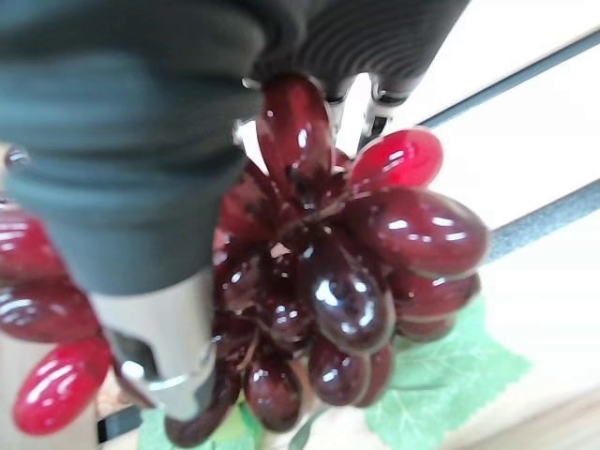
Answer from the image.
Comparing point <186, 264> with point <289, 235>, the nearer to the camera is point <186, 264>.
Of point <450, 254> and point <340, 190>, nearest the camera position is point <450, 254>.
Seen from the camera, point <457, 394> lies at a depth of 133 millimetres.
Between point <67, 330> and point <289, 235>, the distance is 68 millimetres.
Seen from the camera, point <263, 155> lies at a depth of 91 millimetres.
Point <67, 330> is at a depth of 83 millimetres.
